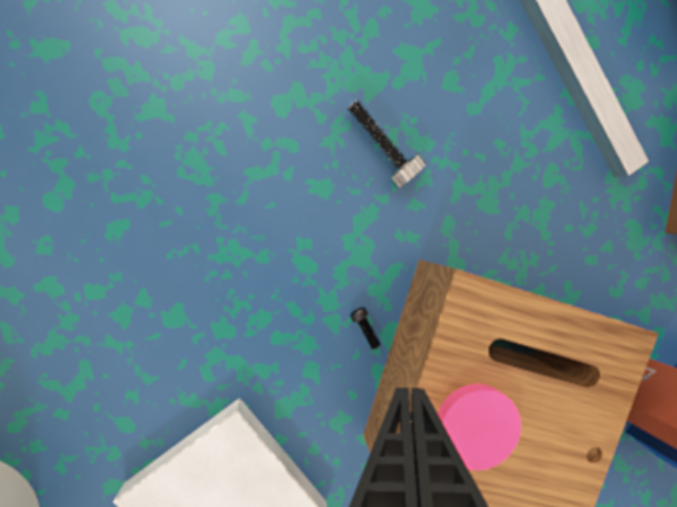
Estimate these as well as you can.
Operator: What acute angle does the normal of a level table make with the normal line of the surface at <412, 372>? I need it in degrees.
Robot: 90
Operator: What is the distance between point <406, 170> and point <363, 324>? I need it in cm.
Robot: 8.0
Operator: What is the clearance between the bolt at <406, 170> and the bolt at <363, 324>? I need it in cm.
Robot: 6.2
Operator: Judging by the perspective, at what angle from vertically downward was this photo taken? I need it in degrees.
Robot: 7
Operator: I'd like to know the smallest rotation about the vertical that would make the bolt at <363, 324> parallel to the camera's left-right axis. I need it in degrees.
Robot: 62
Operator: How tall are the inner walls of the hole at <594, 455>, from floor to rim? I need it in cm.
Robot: 0.4
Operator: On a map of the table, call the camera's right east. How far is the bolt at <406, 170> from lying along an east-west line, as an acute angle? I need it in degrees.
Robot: 48
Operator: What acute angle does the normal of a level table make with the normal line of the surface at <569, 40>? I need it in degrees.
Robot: 1
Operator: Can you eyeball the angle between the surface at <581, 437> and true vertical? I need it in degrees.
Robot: 90
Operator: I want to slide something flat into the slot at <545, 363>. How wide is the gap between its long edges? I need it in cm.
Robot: 1.1
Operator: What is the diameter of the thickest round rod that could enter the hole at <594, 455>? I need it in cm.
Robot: 0.8
